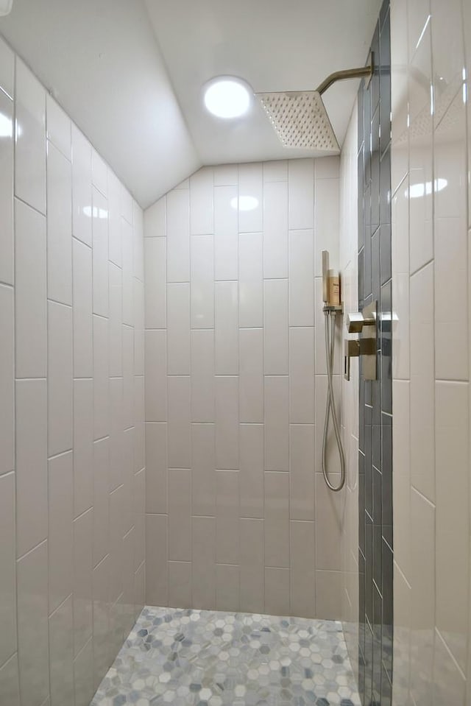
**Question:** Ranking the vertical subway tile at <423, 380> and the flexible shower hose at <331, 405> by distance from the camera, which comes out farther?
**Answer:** The flexible shower hose

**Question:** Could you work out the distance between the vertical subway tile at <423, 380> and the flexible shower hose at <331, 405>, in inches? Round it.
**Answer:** 36 inches

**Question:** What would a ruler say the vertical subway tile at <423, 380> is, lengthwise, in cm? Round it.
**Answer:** 42 centimeters

